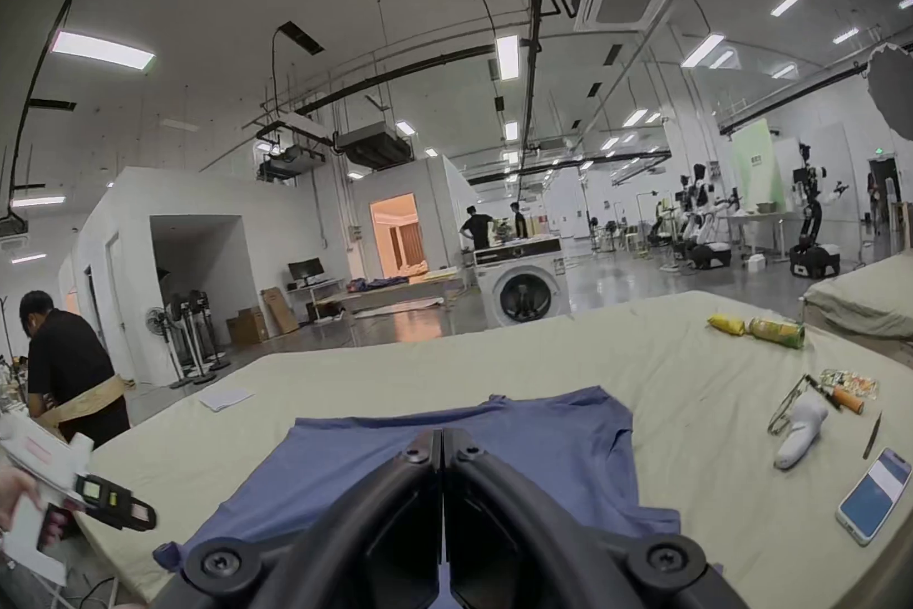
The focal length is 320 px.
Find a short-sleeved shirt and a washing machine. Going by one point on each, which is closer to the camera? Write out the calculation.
Short-sleeved shirt: pixel (477, 224), depth ≈ 614.2 cm
Washing machine: pixel (522, 283), depth ≈ 213.1 cm
Comparison: 213.1 < 614.2
Closer: washing machine
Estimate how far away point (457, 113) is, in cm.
850.5
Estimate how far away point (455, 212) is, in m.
7.070
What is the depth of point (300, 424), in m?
0.639
